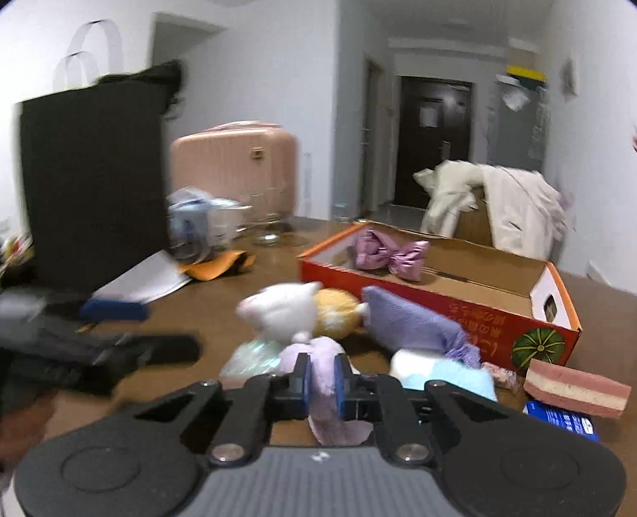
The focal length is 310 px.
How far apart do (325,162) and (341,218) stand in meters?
0.63

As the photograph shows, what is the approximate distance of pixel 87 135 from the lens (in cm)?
32.7

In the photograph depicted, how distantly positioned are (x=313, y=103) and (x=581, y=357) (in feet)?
9.61

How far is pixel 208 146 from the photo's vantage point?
673mm

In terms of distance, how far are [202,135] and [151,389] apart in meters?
0.61

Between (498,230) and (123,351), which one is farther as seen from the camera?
(498,230)

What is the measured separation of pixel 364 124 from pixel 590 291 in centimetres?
346.6

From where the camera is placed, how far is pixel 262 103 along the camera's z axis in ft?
9.57

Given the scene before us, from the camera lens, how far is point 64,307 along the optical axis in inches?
6.33

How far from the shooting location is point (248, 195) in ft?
2.23

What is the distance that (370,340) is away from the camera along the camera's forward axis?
33.2cm

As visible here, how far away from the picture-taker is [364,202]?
4036 millimetres

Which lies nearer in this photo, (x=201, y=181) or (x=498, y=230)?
(x=201, y=181)

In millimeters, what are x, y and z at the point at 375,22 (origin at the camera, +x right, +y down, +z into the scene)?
(708, -3045, 3113)

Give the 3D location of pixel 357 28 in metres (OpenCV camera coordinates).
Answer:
(0.408, -2.535, 2.725)

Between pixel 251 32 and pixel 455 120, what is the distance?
3.07 meters

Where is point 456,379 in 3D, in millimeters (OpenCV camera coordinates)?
(104, 89, 205)

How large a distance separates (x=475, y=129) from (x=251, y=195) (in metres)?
4.45

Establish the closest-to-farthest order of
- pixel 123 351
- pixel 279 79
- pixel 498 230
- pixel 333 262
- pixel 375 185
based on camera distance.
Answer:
pixel 123 351
pixel 333 262
pixel 498 230
pixel 279 79
pixel 375 185

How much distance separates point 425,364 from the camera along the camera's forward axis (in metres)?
0.24

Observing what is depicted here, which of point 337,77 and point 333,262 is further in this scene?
point 337,77

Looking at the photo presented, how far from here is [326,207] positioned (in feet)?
9.89

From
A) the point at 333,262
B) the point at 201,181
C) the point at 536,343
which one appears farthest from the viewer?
the point at 201,181
